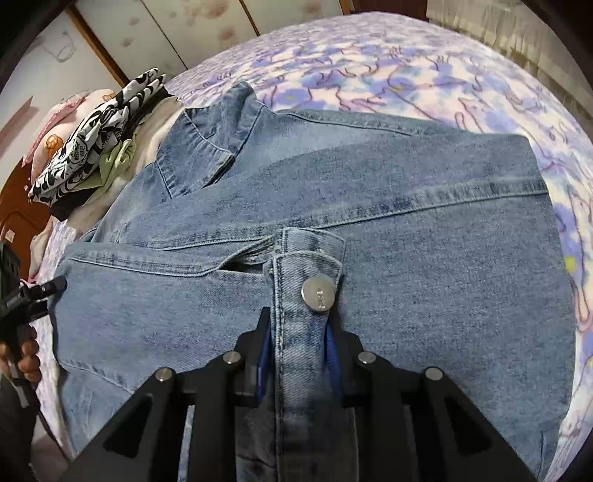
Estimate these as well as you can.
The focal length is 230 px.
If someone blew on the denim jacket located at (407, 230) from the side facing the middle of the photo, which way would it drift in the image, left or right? right
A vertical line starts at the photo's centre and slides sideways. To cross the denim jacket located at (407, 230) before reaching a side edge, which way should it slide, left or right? right
